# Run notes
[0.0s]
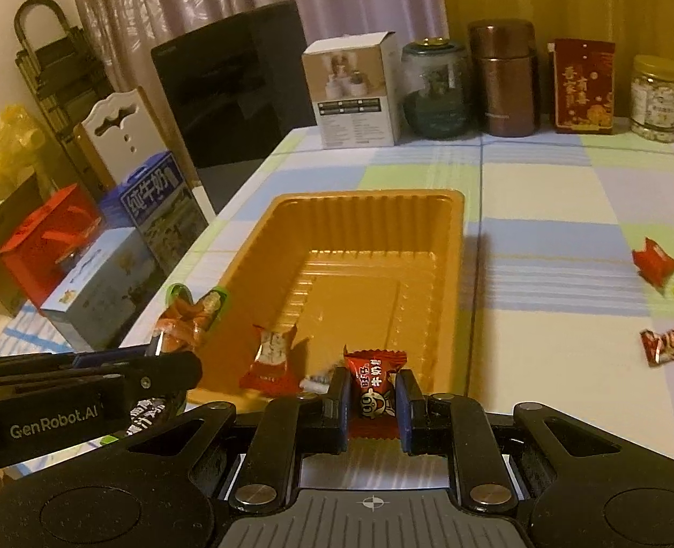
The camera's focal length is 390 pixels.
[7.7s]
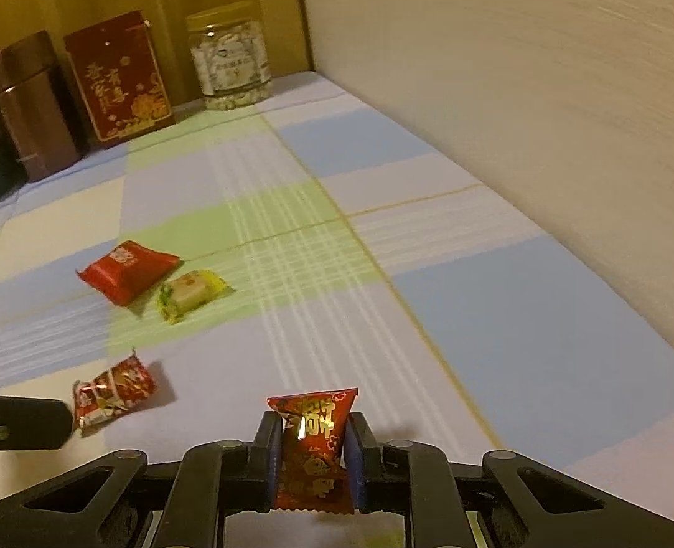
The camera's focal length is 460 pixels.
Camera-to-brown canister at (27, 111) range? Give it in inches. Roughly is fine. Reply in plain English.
19 inches, roughly.
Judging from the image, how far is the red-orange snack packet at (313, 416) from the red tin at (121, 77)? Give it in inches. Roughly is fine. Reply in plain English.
22 inches
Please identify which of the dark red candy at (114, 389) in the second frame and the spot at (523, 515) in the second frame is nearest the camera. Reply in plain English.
I'd say the spot at (523, 515) in the second frame.
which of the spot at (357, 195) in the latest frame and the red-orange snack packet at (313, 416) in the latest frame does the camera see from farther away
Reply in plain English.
It would be the spot at (357, 195) in the latest frame.
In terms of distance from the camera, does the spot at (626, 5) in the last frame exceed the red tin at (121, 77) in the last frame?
no
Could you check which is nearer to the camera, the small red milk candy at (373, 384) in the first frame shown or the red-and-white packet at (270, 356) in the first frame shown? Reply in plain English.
the small red milk candy
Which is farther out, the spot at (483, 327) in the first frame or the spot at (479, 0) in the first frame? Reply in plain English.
My answer is the spot at (479, 0) in the first frame.
